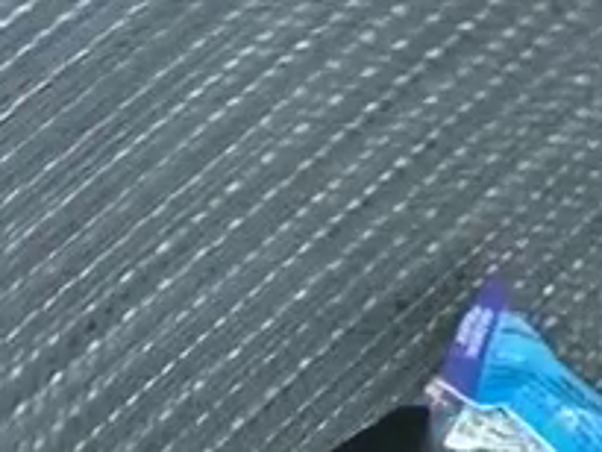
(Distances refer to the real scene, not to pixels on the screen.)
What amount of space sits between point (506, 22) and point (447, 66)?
0.063 feet

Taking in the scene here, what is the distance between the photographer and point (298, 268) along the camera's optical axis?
23.7 centimetres

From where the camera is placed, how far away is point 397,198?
23.8cm

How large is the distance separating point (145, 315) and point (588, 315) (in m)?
0.11

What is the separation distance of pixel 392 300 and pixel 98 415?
0.07m

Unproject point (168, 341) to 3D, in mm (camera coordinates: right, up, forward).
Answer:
(-29, -28, 235)

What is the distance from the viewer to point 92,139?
0.23 m

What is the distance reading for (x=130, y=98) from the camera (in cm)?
23.0

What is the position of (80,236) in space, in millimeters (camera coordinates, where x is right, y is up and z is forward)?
(-48, -3, 231)

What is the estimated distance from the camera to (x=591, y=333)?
245mm

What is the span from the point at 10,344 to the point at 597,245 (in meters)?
0.14

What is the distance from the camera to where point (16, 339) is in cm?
23.2

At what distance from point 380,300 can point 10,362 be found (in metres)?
0.08

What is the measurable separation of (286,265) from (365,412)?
0.04 metres

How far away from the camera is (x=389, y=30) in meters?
0.23

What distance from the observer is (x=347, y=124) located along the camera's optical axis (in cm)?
23.5

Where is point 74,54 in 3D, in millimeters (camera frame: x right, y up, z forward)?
(-47, 37, 229)

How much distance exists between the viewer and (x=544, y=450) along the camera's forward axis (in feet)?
0.73
